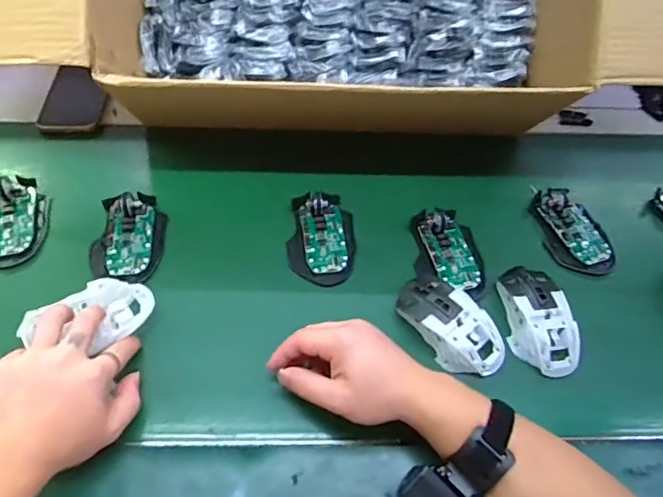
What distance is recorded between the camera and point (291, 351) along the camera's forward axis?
0.451 meters

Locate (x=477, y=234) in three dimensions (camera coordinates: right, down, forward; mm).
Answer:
(166, -16, 587)

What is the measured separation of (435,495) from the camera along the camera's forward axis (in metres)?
0.406

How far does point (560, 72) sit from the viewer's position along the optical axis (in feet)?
1.888

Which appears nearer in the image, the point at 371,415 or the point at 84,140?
the point at 371,415

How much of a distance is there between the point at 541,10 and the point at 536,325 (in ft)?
1.298

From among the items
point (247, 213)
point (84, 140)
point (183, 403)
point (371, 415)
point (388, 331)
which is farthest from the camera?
point (84, 140)

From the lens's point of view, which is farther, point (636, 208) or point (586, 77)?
point (636, 208)

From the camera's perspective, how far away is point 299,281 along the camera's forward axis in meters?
0.546

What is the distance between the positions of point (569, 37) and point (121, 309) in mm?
551

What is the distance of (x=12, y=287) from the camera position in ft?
2.055

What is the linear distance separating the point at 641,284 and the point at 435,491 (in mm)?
328

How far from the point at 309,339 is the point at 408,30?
0.420 metres

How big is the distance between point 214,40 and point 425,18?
0.850ft

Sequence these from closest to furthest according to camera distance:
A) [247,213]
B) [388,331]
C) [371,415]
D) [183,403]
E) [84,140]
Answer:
1. [371,415]
2. [183,403]
3. [388,331]
4. [247,213]
5. [84,140]

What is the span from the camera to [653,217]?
614 millimetres

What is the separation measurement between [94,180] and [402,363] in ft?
1.493

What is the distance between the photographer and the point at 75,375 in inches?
15.84

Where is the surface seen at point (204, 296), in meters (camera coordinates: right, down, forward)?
(-0.131, 0.050, 0.535)

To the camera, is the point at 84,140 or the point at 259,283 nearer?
the point at 259,283

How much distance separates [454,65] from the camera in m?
0.650

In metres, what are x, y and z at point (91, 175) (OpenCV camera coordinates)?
(-0.303, -0.092, 0.652)

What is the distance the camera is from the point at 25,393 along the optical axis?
38.1 centimetres
